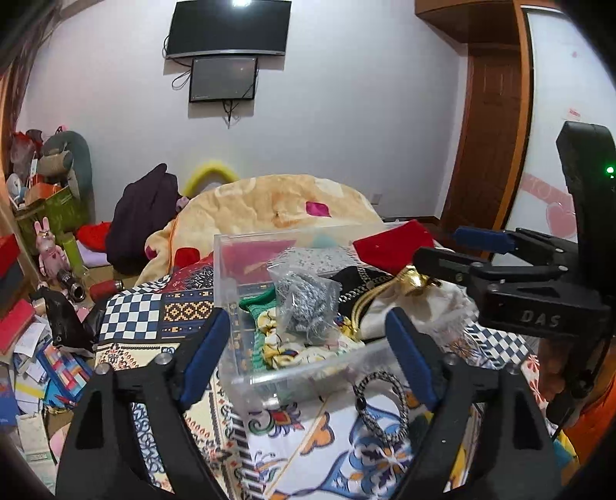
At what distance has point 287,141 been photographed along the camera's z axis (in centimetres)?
146.3

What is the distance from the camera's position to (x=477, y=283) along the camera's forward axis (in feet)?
0.314

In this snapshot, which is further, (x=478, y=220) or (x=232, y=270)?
(x=478, y=220)

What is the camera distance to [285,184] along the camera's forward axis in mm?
816

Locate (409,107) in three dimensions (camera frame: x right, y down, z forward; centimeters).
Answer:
(82.7, -116.6, 157.2)

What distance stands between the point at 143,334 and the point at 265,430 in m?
0.164

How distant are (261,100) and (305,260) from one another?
54.78 inches

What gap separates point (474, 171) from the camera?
171.8cm

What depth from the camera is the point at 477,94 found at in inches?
56.23

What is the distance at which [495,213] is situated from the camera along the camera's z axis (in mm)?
1541

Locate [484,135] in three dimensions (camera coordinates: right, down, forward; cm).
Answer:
(157.7, -101.6, 151.1)

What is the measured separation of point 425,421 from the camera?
0.146 metres

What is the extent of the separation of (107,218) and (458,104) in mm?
3179

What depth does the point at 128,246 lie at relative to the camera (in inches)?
23.16

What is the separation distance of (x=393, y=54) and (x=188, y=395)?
210.3cm

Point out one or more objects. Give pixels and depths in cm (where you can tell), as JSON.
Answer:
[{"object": "clear plastic box", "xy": [246, 308]}, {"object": "plush yellow blanket", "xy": [270, 204], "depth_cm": 76.6}, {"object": "patterned bedspread", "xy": [154, 315], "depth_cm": 22.4}, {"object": "crinkly transparent bag", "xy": [304, 304]}]

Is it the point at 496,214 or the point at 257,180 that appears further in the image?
the point at 496,214

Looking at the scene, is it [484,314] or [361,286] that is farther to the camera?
[361,286]
